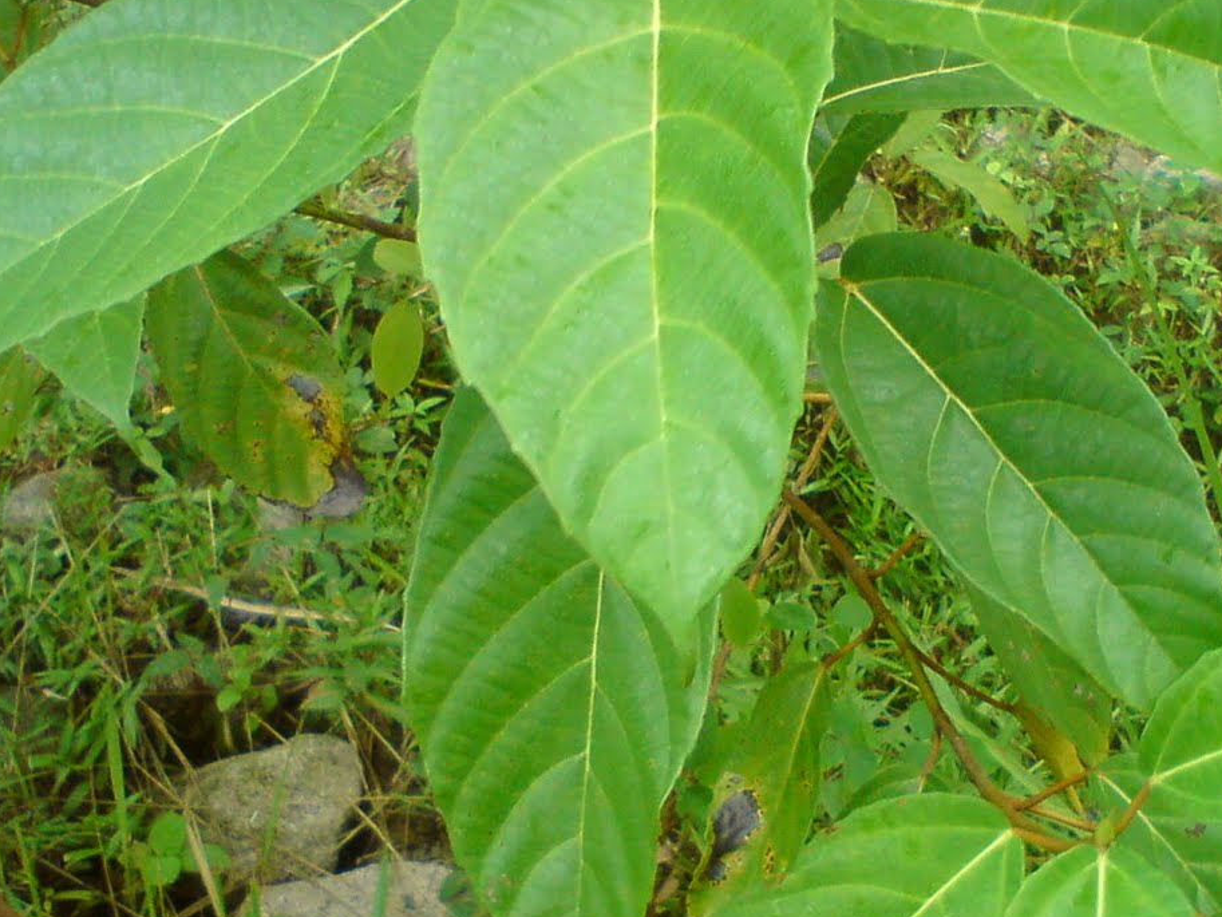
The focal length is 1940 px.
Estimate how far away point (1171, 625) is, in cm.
57.5
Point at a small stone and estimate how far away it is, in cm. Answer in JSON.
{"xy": [277, 806], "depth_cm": 121.9}
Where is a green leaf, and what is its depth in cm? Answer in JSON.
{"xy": [637, 205], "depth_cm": 42.4}
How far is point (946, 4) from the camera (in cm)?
49.4
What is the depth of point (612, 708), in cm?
57.3
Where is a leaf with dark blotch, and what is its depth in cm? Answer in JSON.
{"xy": [249, 378], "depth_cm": 77.3}
